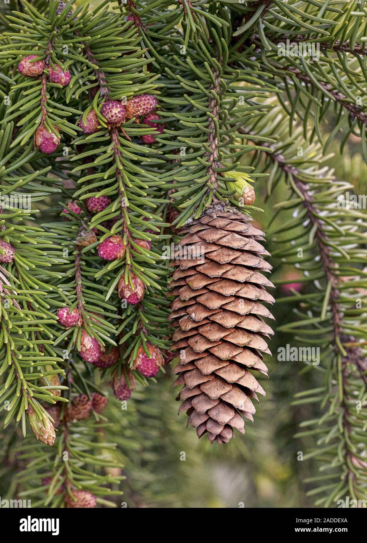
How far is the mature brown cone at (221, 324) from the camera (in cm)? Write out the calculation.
Opposite edges: (220, 203), (220, 444)
Physical span ≈ 9.5 cm
Span in the image = 444 − 203 = 241 px
Focal length ≈ 2120 px
Distance = focal length × physical span ÷ span in the image = 2120 × 9.5 ÷ 241 = 83.6 cm
